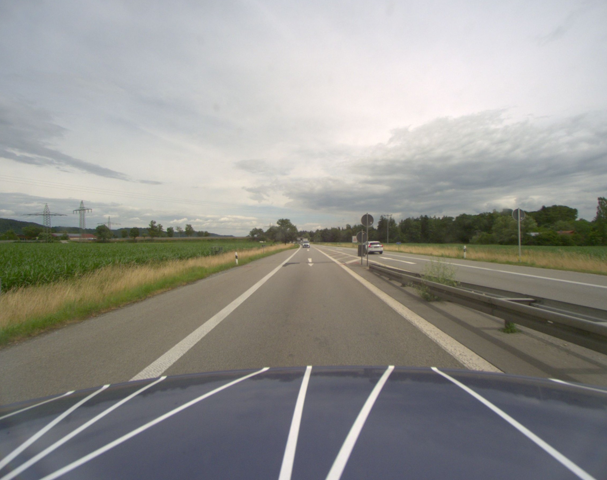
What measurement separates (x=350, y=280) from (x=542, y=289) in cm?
613

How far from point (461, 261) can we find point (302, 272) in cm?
1174

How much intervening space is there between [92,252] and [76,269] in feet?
66.3

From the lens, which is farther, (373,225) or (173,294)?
(373,225)

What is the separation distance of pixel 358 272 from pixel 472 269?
243 inches

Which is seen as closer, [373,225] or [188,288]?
[188,288]

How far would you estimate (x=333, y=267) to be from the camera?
1532 cm

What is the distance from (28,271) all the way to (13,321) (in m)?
9.74

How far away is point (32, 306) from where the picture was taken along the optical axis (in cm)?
820

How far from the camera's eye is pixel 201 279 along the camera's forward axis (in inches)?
439

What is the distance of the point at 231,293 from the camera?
8324 mm

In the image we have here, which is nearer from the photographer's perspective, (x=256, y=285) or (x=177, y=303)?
(x=177, y=303)

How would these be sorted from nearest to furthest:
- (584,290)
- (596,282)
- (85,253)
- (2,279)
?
(584,290) < (596,282) < (2,279) < (85,253)

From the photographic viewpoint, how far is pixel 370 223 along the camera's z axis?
46.7 feet

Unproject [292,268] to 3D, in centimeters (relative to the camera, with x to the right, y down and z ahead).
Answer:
(-65, 180, 1510)

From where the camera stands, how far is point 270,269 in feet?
50.2

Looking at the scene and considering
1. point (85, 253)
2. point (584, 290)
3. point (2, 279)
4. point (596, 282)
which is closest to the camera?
point (584, 290)

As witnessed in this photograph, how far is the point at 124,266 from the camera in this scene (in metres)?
18.8

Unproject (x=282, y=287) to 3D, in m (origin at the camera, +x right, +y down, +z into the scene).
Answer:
(-0.77, 1.78, 9.03)

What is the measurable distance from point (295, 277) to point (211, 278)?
4.24 metres

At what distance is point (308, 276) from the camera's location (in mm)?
11619

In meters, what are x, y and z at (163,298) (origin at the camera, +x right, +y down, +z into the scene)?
(-4.54, 1.90, 8.00)

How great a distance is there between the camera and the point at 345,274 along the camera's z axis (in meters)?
11.7
